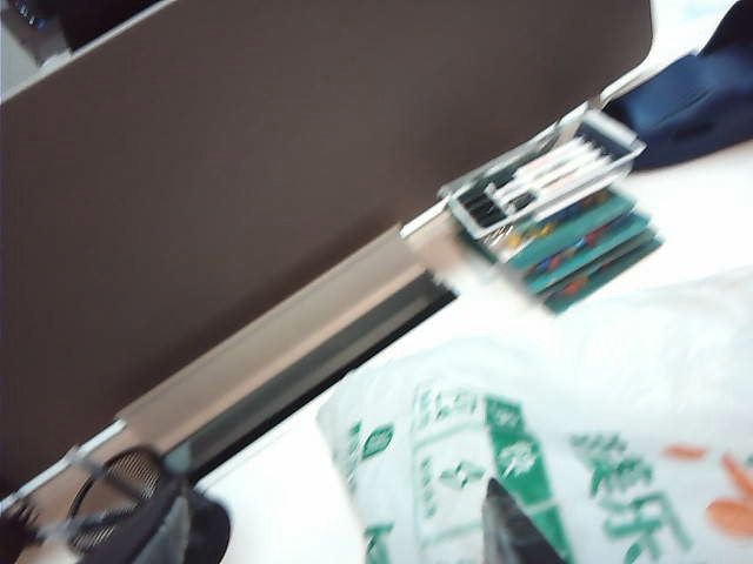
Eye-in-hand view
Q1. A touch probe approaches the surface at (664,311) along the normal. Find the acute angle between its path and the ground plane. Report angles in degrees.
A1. 71 deg

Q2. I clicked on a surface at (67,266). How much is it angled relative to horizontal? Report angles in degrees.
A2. 89 deg

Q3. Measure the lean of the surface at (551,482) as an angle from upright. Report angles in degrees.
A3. 79 deg

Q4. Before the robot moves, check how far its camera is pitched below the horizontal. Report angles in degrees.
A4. 38 deg

